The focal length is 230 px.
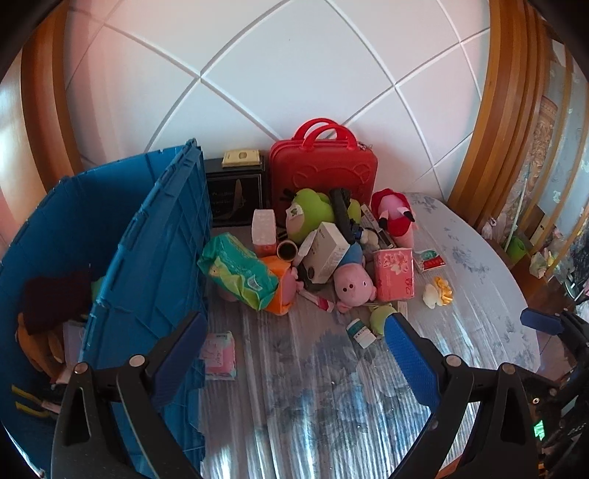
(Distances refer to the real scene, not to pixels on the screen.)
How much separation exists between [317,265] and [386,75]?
2.102ft

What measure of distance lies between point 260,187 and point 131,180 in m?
0.33

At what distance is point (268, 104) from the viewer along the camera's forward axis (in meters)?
0.55

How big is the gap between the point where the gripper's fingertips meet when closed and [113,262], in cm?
16.5

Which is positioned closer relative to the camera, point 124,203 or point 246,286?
point 246,286

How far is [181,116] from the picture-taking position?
506 mm

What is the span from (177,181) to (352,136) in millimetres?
453

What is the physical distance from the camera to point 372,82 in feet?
1.76

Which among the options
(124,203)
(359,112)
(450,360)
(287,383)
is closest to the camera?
(450,360)

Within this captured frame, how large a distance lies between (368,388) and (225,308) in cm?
34.0

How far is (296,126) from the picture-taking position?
2.012 feet

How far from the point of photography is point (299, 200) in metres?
0.51

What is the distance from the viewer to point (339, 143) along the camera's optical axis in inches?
22.29

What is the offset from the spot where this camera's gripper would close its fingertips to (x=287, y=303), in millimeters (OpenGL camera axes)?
(-12, -73, -315)

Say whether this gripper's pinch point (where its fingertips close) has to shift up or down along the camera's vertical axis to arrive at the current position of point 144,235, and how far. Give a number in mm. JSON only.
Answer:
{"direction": "up", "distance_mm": 49}

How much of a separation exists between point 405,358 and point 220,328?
42.0 centimetres

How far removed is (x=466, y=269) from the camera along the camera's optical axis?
0.58m

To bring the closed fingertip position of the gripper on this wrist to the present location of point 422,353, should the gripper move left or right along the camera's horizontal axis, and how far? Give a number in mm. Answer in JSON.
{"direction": "right", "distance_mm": 51}

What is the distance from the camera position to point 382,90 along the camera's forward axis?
558 millimetres

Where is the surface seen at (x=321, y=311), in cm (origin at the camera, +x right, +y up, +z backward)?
(6.0, -13.6, -47.9)

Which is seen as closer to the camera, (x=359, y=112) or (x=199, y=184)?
(x=199, y=184)

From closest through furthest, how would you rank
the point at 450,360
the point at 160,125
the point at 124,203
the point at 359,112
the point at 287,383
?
the point at 450,360 → the point at 287,383 → the point at 124,203 → the point at 160,125 → the point at 359,112

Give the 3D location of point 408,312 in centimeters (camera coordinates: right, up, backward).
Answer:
(27.4, -15.0, -47.8)

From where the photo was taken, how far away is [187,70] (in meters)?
0.41

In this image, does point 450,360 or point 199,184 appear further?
point 199,184

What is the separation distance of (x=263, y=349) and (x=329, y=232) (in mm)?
267

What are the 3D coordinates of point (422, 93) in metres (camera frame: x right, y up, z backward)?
(0.459, 0.558, -0.566)
